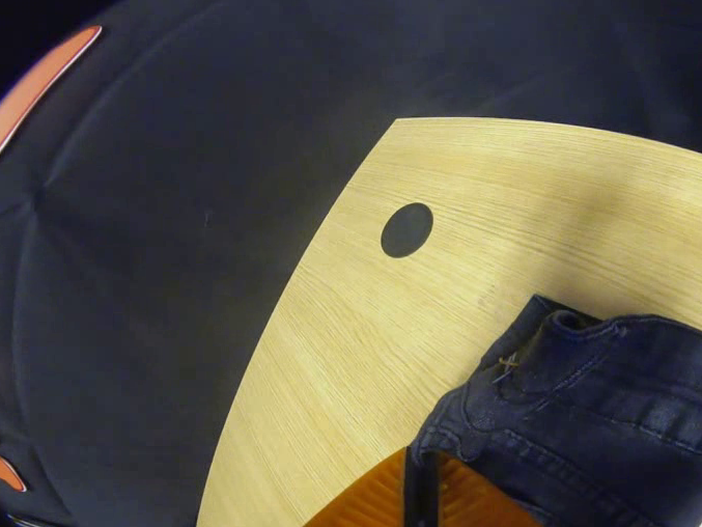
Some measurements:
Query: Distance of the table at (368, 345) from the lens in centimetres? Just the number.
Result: 26.7
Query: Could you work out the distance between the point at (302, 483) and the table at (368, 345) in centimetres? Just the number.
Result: 17.5
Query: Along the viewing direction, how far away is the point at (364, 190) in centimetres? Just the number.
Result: 36.9
